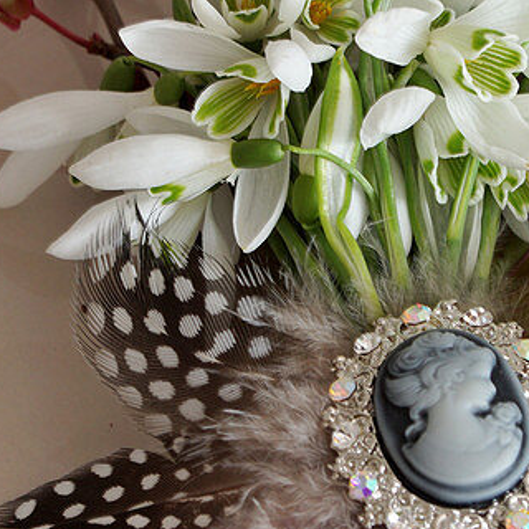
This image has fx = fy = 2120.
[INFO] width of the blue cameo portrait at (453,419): 2.0 cm
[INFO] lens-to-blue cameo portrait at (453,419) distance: 28.2 cm
